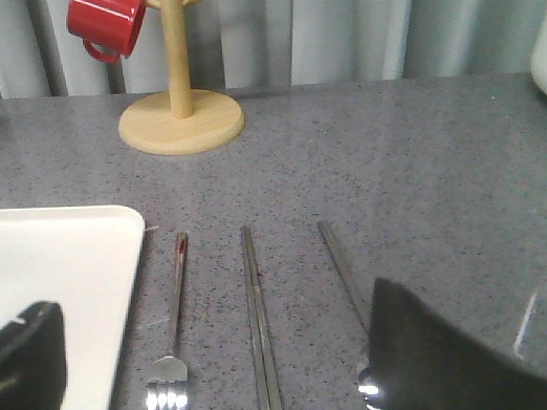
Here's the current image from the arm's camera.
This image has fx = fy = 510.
Is the fork at (168,373) on the gripper's right or left side?
=> Left!
How far ahead of your fingertips is the fork at (168,373), counting only the way the gripper faces?
=> I'd say 17.3 cm.
For the hand to aim right at the fork at (168,373), up or down according to its camera?
=> Direction: down.
